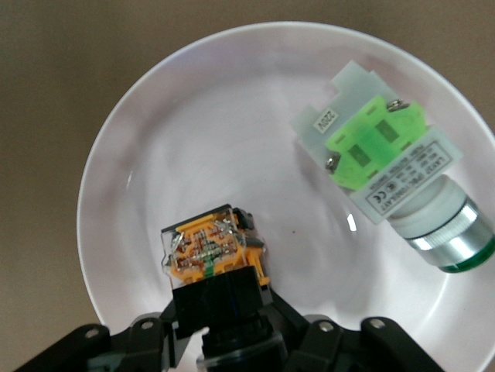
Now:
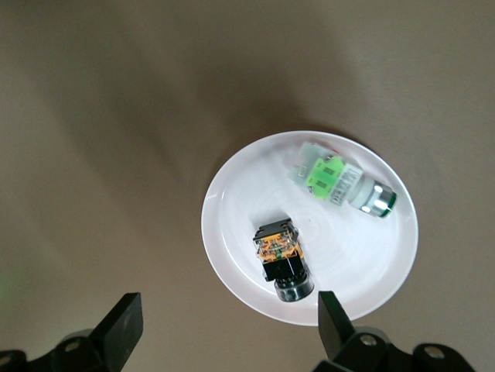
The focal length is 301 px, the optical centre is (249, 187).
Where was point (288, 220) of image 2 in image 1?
[255, 218]
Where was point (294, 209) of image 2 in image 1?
[273, 201]
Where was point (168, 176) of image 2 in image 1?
[68, 61]
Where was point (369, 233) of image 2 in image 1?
[393, 293]
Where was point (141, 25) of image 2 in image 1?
out of view
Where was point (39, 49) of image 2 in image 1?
out of view
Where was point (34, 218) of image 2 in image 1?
out of view
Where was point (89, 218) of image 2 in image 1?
out of view
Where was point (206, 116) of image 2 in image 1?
out of view
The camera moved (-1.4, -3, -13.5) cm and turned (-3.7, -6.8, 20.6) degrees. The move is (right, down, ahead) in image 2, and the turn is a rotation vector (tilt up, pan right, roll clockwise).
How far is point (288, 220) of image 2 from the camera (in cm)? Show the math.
Match in image 1: (255, 218)
Lens distortion: small
Without the rotation = (255, 218) rotated by (3.7, 6.8, -20.6) degrees = (297, 189)
Shift in y = 189 - 220 = -31 px
Pixels from centre = 189 - 187 = 2 px
Depth = (focal length × move down - pixels from centre × move ahead) / shift = (301 × (-3) - 2 × (-13.5)) / (-31) = (-903 - (-27)) / (-31) = -876 / (-31) = 28.3 cm
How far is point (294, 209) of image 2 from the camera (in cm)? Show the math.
Match in image 1: (273, 201)
Lens distortion: small
Without the rotation = (273, 201) rotated by (3.7, 6.8, -20.6) degrees = (309, 166)
Shift in y = 166 - 209 = -43 px
Pixels from centre = 166 - 187 = -21 px
Depth = (focal length × move down - pixels from centre × move ahead) / shift = (301 × (-3) - (-21) × (-13.5)) / (-43) = (-903 - 283.5) / (-43) = -1186.5 / (-43) = 27.6 cm
